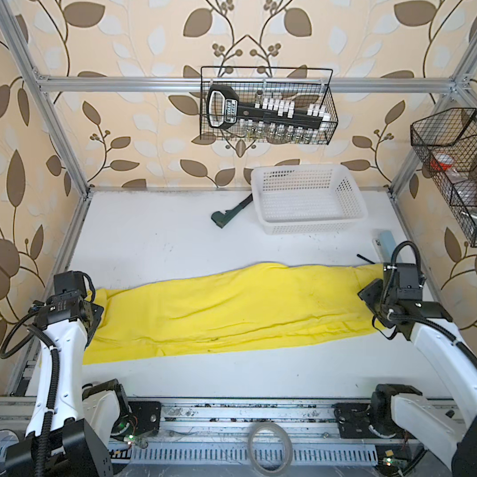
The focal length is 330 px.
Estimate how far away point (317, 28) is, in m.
0.836
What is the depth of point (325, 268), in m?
0.960
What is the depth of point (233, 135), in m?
1.115
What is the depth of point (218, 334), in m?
0.869
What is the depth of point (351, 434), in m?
0.733
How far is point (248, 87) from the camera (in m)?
0.925
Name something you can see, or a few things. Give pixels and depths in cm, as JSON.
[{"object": "black tool in basket", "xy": [225, 109], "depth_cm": 86.6}, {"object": "white plastic laundry basket", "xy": [305, 199], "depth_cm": 120.7}, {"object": "clear tape roll", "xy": [288, 447], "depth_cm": 68.6}, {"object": "dark green pipe wrench", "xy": [220, 218], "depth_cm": 112.8}, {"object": "red item in basket", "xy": [434, 164], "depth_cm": 83.6}]
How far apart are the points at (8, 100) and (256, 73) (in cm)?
66.7
